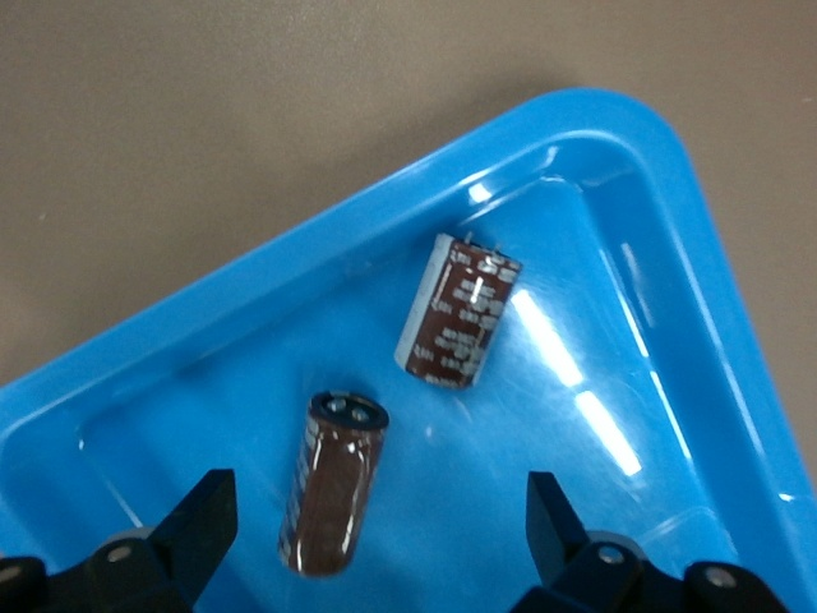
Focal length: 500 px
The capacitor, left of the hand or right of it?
Left, judging by the image.

